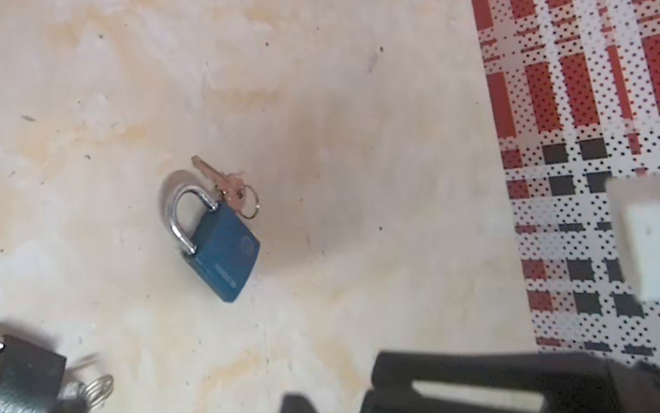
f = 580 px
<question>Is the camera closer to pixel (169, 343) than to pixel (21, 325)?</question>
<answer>no</answer>
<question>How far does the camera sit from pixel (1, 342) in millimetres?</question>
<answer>219mm</answer>
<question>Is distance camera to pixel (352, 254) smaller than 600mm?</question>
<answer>yes</answer>
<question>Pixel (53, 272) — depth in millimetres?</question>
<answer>244mm</answer>
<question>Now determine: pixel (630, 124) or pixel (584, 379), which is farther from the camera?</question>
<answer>pixel (630, 124)</answer>
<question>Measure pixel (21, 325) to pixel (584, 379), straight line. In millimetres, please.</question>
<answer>216mm</answer>
